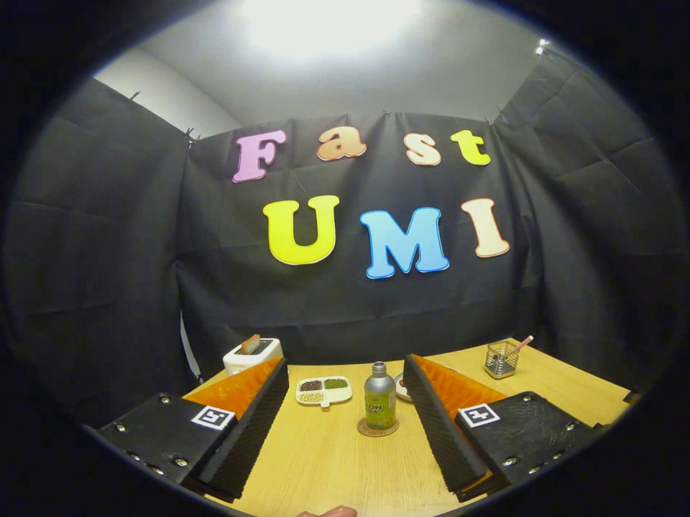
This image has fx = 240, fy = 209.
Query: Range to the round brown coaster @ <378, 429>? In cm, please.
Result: About 34.9 cm.
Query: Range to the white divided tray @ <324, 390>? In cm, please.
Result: About 56.3 cm.
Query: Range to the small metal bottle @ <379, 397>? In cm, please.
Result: About 34.9 cm.
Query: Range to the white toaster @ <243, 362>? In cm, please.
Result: About 46.9 cm.
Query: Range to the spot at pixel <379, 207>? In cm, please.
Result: About 91.8 cm.
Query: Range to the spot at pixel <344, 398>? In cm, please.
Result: About 50.9 cm.
